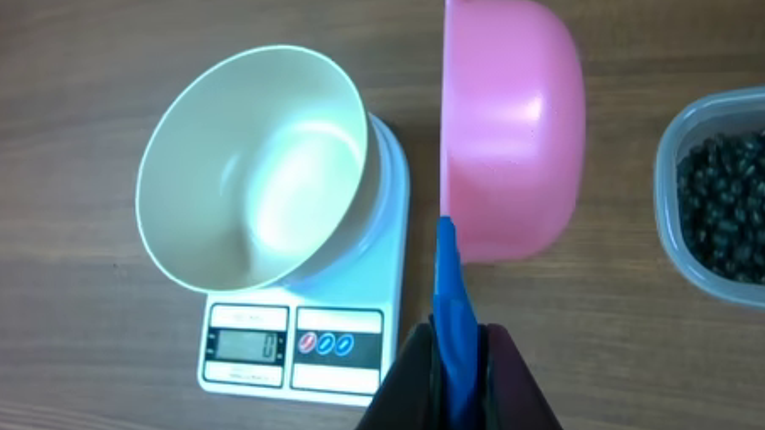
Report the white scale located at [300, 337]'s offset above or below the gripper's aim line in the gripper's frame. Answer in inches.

8.1 inches down

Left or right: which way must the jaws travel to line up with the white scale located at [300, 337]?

Left

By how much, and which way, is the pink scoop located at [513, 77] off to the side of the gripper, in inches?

0.4 inches to the right

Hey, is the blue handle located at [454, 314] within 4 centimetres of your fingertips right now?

Yes

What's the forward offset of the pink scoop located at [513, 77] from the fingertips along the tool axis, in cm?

3.6 centimetres

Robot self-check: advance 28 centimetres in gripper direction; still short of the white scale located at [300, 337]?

No

